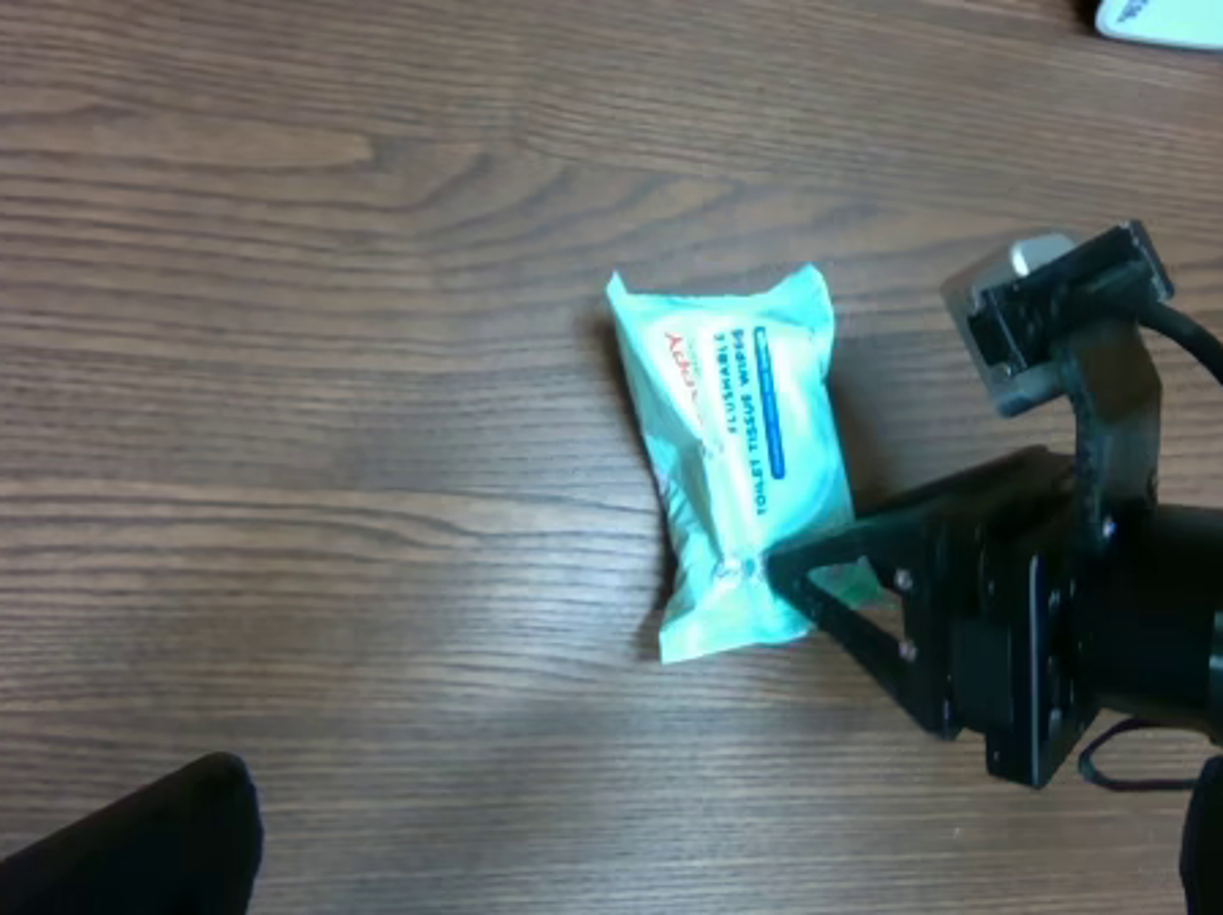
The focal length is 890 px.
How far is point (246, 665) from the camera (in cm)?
27.1
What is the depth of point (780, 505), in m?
0.285
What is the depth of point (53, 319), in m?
0.269
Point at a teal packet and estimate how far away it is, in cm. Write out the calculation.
Location: (723, 352)
Endpoints: (719, 299), (770, 641)
Size in pixels = √((770 - 719)² + (641 - 299)²) = 346 px
Actual size ≈ 11.2 cm
Depth = focal length × actual size / size in pixels = 890 × 11.2 / 346 = 28.8 cm
